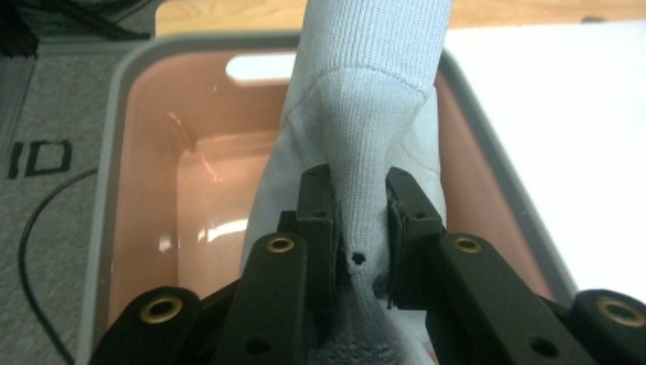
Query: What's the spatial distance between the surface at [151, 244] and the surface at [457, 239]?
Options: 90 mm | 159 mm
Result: 159 mm
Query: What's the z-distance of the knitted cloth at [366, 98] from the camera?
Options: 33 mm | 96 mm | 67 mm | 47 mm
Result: 96 mm
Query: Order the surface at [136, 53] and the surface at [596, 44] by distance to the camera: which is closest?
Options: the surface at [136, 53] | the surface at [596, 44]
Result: the surface at [136, 53]
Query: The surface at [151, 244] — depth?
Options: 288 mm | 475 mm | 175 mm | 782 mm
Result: 175 mm
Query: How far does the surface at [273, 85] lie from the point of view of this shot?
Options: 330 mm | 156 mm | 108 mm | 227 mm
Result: 227 mm
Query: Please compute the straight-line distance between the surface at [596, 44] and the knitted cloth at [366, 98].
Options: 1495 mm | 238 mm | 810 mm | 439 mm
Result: 439 mm
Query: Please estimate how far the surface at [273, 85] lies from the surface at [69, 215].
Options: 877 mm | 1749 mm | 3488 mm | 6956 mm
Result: 877 mm
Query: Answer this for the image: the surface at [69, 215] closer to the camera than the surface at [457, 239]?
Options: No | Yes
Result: No
